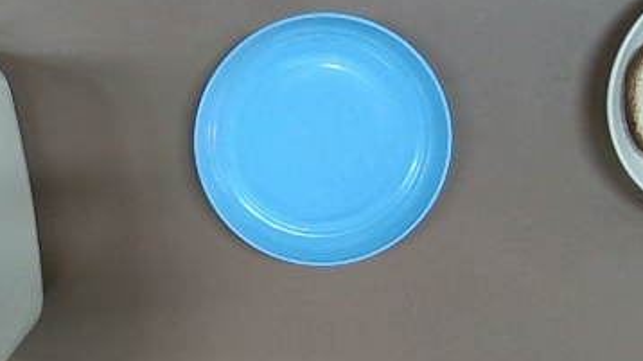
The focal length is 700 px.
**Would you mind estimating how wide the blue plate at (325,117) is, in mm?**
200 mm or so.

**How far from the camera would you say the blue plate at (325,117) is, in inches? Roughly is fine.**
22 in from the camera.

